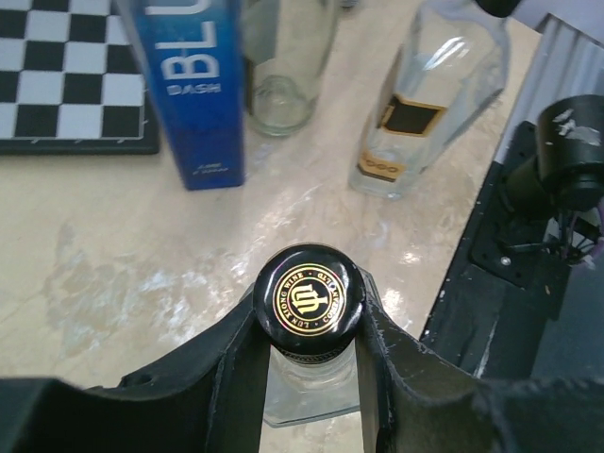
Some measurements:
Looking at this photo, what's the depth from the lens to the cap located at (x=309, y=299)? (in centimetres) Around 11.1 centimetres.
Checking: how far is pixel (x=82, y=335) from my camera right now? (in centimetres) Around 35.2 centimetres.
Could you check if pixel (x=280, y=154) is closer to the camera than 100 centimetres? Yep.
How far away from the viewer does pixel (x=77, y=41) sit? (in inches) Around 16.5 inches.
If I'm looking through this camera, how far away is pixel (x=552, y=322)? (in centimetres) Around 39.5 centimetres.
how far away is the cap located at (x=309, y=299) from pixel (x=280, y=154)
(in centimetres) Around 33.4 centimetres.
